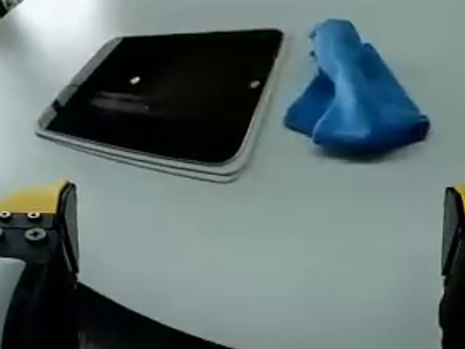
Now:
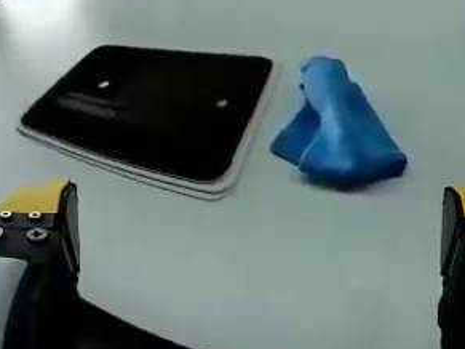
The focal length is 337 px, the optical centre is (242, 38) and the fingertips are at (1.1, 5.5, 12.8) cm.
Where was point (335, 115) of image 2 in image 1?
[348, 81]
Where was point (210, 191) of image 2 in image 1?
[222, 173]
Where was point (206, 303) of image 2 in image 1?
[222, 293]
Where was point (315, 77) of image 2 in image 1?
[324, 43]
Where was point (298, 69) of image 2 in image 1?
[307, 36]
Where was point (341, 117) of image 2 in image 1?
[354, 83]
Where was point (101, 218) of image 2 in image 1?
[117, 212]
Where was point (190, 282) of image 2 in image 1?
[205, 271]
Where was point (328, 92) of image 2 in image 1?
[338, 57]
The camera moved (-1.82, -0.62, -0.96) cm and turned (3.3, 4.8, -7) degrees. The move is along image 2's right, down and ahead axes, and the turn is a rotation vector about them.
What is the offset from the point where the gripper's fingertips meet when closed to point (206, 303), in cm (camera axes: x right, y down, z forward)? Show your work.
In image 1: (222, 293)
Lens distortion: large, but it mostly cancels out here
Corrected for the turn = (222, 293) rotated by (-3.3, -4.8, 7) degrees = (158, 322)
Shift in x = 158 - 206 = -48 px
Pixels from centre = 158 - 242 = -84 px
Depth = (focal length × move right - pixels from centre × move ahead) / shift = (337 × (-1.82) - (-84) × (-0.96)) / (-48) = (-613.34 - 80.64) / (-48) = -693.98 / (-48) = 14.5 cm
Right of the camera ≈ -2.0 cm
Down from the camera ≈ 14.8 cm
From the fingertips = (right, down, depth) - fingertips = (-2.0, 14.8, 14.5) - (1.1, 5.5, 12.8) = (-3.1, 9.3, 1.7) cm
Between the fingers? no
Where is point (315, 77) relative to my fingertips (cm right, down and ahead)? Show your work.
In image 1: (324, 43)
Lens distortion: small
Corrected for the turn = (324, 43) rotated by (-3.3, -4.8, 7) degrees = (293, 70)
Shift in x = 293 - 315 = -22 px
Pixels from centre = 293 - 242 = 51 px
Depth = (focal length × move right - pixels from centre × move ahead) / shift = (337 × (-1.82) - 51 × (-0.96)) / (-22) = (-613.34 - (-48.96)) / (-22) = -564.38 / (-22) = 25.7 cm
Right of the camera ≈ 5.7 cm
Down from the camera ≈ 3.0 cm
From the fingertips = (right, down, depth) - fingertips = (5.7, 3.0, 25.7) - (1.1, 5.5, 12.8) = (4.6, -2.5, 12.9) cm
Between the fingers? no
